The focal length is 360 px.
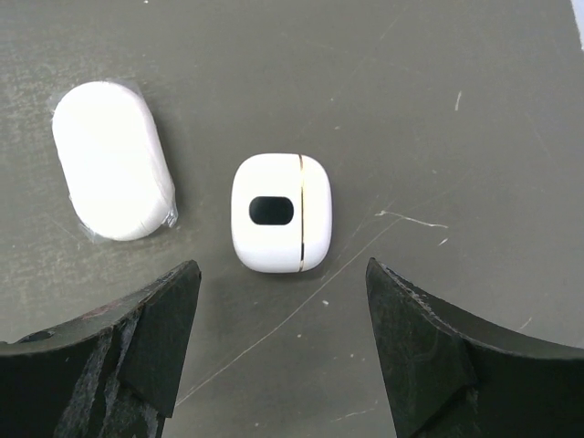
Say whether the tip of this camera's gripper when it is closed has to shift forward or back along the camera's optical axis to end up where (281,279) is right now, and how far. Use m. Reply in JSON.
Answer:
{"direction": "forward", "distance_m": 0.024}

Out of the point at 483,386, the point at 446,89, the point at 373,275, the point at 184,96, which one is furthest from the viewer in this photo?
the point at 446,89

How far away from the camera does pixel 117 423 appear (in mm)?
79

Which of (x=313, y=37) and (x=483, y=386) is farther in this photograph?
(x=313, y=37)

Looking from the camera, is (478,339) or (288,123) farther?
(288,123)

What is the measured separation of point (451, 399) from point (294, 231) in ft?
0.292

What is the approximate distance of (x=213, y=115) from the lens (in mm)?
170

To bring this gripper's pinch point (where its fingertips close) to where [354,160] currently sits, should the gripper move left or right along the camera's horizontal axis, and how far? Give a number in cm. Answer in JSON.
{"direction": "right", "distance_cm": 3.5}

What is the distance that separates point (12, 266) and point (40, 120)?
6.5cm

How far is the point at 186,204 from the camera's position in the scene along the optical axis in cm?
16.6

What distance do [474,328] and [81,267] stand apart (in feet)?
0.509

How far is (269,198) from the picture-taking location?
151 millimetres

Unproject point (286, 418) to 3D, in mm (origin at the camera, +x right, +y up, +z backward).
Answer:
(-2, -94, -171)

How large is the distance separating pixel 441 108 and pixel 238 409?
18.4 cm

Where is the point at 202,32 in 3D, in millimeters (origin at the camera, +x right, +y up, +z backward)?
(-43, 91, -170)

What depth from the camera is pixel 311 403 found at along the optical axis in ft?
0.567

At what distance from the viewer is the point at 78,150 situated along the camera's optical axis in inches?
5.55

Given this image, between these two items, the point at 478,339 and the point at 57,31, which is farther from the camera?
the point at 57,31

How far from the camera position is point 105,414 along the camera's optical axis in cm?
7.4

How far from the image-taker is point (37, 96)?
0.514 feet

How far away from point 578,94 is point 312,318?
0.202m

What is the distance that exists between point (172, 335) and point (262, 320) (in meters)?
0.060

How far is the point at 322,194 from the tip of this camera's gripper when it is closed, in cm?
3.7

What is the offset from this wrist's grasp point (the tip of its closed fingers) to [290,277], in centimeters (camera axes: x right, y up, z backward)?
(0.3, -0.7, -2.4)

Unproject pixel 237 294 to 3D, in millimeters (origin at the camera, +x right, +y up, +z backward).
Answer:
(-26, -34, -169)

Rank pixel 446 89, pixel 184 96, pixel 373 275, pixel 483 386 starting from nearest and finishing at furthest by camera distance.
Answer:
pixel 483 386 < pixel 373 275 < pixel 184 96 < pixel 446 89

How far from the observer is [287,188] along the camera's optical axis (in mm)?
152
